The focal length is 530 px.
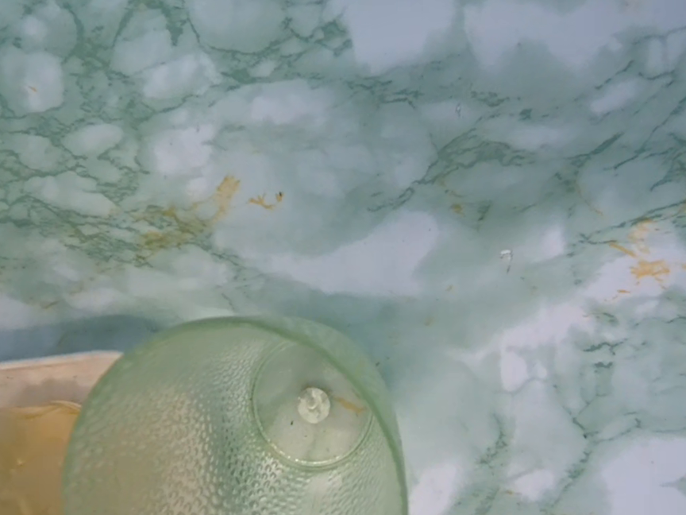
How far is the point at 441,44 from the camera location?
0.673 ft

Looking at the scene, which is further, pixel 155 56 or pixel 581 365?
pixel 155 56

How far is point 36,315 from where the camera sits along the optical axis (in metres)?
0.22

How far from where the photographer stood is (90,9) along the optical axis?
223 millimetres

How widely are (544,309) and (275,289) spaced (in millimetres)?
103

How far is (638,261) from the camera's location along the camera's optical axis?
19.3 centimetres

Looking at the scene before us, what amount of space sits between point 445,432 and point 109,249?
0.493 ft

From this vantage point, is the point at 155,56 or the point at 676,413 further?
the point at 155,56

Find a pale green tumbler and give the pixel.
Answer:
[219, 503]

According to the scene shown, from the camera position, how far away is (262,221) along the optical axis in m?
0.21

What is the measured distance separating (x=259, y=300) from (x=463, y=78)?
0.11 m

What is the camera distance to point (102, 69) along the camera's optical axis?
0.22m

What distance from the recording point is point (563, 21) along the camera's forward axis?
200 millimetres

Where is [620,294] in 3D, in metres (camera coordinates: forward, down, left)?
(0.194, 0.014, -0.103)

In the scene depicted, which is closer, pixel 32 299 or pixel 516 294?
pixel 516 294

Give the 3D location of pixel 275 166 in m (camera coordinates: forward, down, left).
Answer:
(0.212, -0.032, 0.025)

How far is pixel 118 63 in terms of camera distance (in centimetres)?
22.1

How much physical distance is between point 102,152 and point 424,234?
13.1 centimetres
